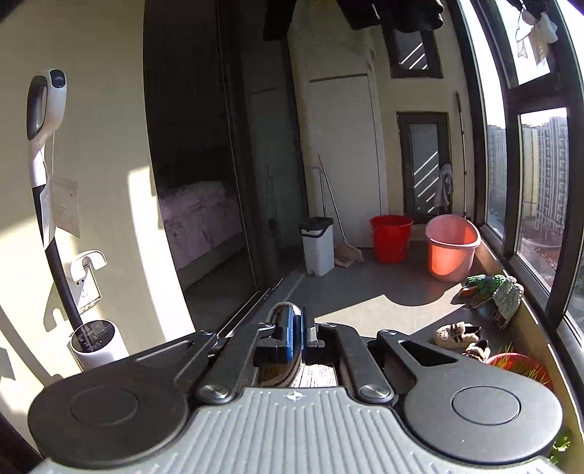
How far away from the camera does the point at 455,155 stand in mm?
1897

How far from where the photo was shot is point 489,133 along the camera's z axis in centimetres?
161.5

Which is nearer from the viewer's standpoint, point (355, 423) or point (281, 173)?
point (355, 423)

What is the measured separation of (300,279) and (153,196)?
4.513 ft

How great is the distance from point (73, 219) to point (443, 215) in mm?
2229

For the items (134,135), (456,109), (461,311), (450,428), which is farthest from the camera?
(456,109)

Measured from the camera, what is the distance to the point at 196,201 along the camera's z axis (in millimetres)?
1892

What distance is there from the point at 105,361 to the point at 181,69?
1760 mm

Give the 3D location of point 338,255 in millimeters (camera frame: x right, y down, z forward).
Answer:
(354, 44, 2201)

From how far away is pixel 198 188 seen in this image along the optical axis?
1.91m

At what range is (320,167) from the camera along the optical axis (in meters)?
2.23

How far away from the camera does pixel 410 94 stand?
73.17 inches

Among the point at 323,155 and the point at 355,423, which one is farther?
the point at 323,155

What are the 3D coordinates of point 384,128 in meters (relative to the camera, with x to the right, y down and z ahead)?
(0.755, -1.014, 2.035)

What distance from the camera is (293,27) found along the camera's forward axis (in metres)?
1.88

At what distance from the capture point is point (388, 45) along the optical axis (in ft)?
5.71

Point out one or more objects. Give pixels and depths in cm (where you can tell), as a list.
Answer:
- pink bucket [451, 248]: 156.7 cm
- white bin [318, 244]: 193.8 cm
- vacuum [38, 164]
- red bucket [391, 237]: 197.4 cm
- garment [279, 376]

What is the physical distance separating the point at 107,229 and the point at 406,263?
1965mm
